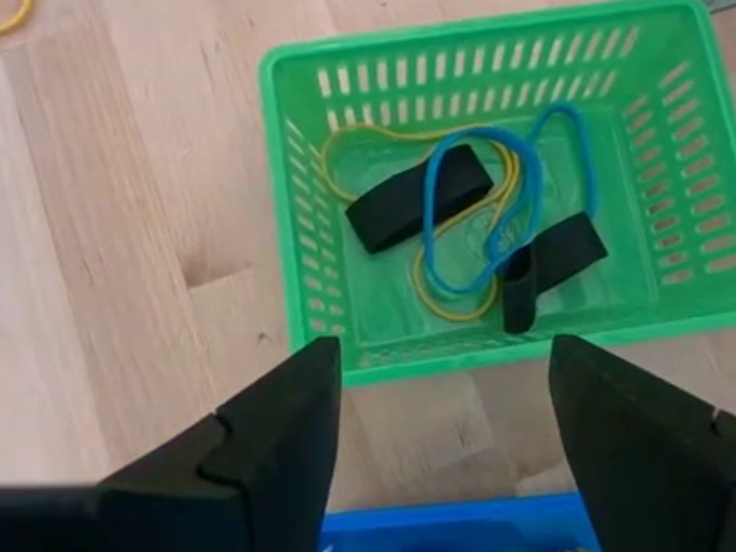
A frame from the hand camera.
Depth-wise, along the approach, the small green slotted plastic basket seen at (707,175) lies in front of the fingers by 10.7 centimeters.
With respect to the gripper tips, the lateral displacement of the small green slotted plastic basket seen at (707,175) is 9.7 centimeters right.
